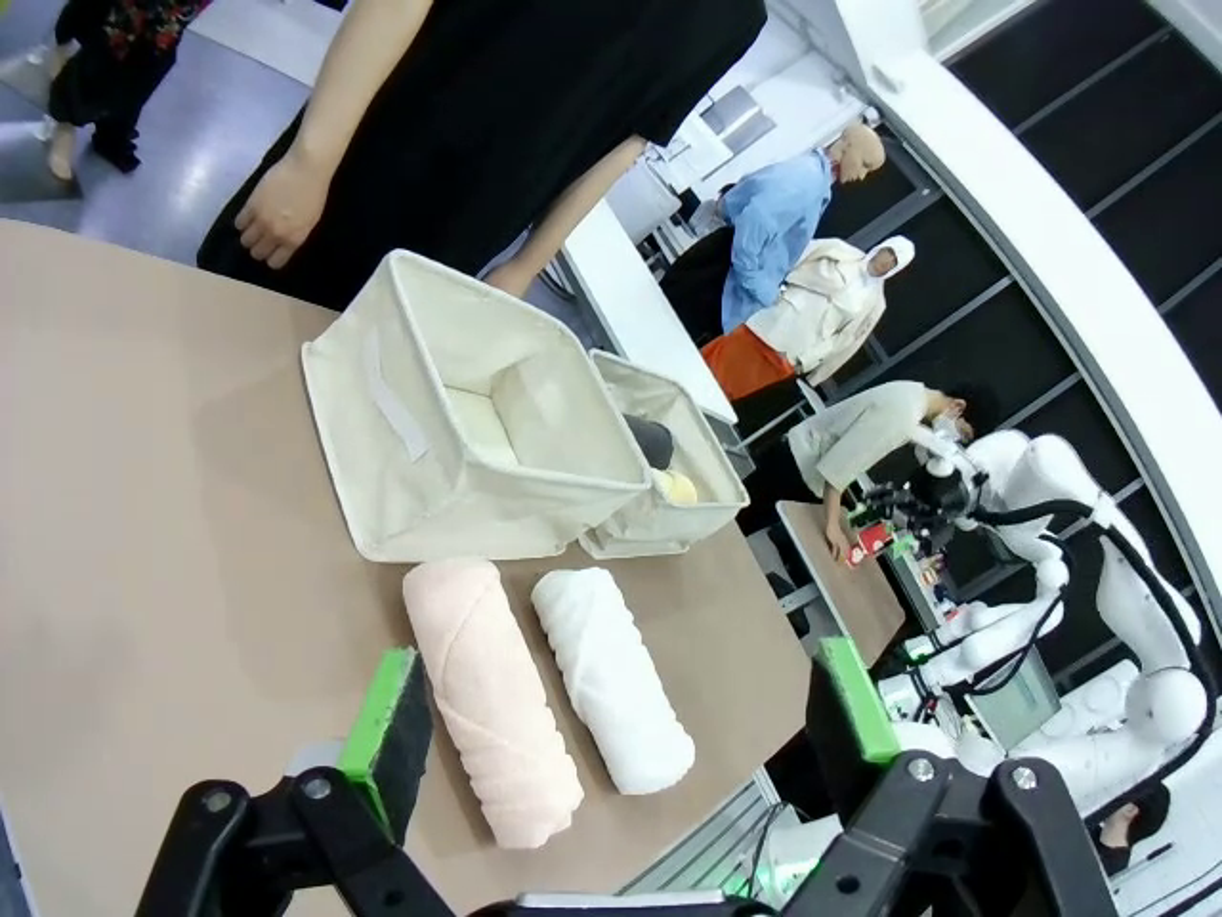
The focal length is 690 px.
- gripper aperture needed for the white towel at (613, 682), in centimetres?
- about 7.9 centimetres
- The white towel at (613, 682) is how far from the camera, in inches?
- about 22.7 inches
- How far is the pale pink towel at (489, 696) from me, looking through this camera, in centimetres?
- about 45.2 centimetres
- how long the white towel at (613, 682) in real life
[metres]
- about 0.211 metres
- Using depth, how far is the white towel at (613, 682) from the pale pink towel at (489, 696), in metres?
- about 0.153 metres
